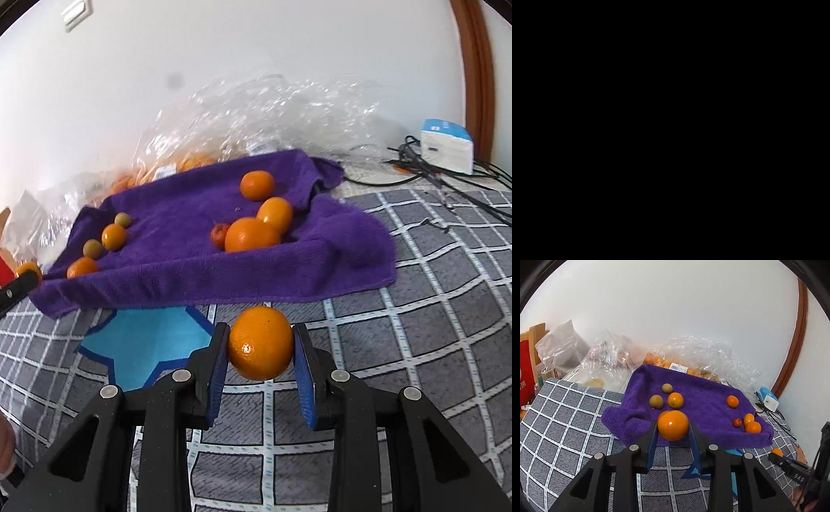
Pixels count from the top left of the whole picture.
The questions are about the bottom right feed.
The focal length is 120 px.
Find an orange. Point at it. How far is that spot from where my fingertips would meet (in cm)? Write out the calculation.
Where the fingertips would meet: pixel (673, 425), depth ≈ 13.1 cm
Orange: pixel (673, 424), depth ≈ 10.6 cm
Forward = object depth − fingertip depth = 10.6 − 13.1 = -2.5 cm
Right of the fingertips ≈ 0.0 cm
Down from the fingertips ≈ -0.7 cm
Straight-line distance = √(forward² + right² + down²) = √((-2.5)² + 0.0² + (-0.7)²) = 2.6 cm
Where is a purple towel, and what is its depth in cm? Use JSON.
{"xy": [700, 415], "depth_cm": 25.6}
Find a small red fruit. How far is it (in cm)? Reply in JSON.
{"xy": [737, 422], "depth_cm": 24.7}
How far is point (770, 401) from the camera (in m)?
0.417
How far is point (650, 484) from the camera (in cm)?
11.8
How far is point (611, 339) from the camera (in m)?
0.294
